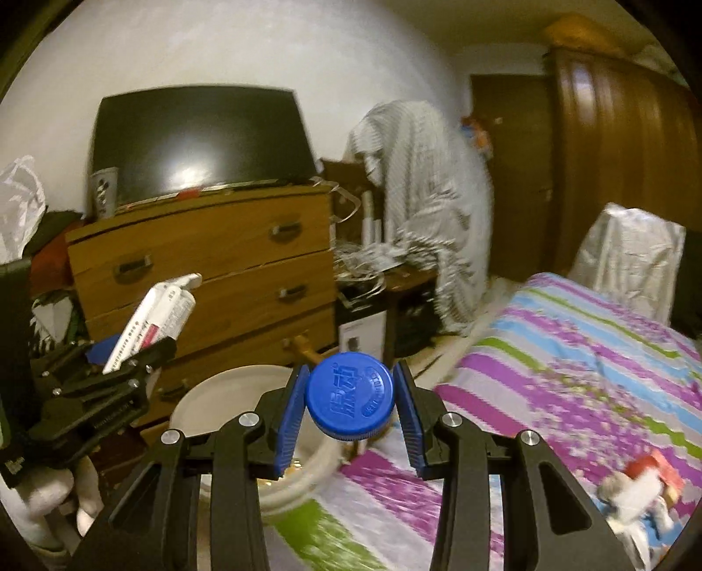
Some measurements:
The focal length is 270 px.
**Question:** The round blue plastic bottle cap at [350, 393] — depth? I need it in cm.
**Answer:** 10.2cm

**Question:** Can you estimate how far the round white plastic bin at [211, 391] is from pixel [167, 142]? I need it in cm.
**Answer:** 80.5cm

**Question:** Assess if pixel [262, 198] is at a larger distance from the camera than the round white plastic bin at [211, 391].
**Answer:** yes

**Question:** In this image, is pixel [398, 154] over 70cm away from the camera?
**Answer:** yes

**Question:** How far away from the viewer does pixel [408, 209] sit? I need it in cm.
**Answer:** 131.9cm

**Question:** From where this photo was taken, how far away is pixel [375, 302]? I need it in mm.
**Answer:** 1107mm

